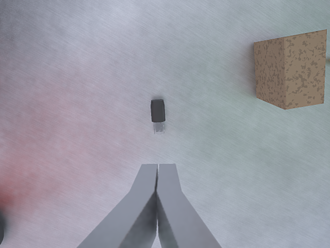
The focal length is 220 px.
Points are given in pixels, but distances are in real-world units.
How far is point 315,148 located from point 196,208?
168mm

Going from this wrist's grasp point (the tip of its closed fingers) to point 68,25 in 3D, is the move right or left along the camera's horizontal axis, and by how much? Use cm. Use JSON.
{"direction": "left", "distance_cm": 9.8}

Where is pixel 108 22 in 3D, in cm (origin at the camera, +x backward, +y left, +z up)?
(-22.5, 5.9, 10.6)

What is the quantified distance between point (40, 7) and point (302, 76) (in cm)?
25.9

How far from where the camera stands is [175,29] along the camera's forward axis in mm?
227

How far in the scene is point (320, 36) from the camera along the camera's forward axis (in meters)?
0.172

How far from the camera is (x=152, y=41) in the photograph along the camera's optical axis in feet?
0.757

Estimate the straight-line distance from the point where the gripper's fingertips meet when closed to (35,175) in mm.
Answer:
230

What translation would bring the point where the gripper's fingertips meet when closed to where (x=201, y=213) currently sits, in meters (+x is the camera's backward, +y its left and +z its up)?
(-0.177, -0.054, -0.090)

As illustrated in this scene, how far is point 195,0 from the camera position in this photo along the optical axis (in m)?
0.220

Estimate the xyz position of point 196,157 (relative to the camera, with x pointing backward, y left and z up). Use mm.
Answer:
(-270, -39, -42)

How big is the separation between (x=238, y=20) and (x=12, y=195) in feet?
1.147

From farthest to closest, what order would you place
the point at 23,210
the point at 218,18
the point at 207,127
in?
the point at 23,210 → the point at 207,127 → the point at 218,18

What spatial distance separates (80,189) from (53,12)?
20.9 centimetres

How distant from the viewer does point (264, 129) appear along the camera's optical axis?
0.260 m

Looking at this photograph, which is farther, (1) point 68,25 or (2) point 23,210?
(2) point 23,210

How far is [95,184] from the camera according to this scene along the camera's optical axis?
28.1 cm

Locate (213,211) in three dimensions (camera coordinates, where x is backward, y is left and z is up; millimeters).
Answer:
(-294, -67, -119)

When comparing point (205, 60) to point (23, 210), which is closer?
point (205, 60)

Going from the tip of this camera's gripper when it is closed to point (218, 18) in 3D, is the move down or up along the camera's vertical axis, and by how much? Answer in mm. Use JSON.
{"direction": "up", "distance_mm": 142}

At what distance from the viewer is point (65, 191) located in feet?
0.932

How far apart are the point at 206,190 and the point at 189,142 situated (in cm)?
7.2

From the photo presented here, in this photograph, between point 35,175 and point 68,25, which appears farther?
point 35,175

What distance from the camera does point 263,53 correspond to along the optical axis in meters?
0.212

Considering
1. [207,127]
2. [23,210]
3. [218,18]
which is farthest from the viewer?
[23,210]

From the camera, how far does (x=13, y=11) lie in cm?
22.2

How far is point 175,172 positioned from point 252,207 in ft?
0.773
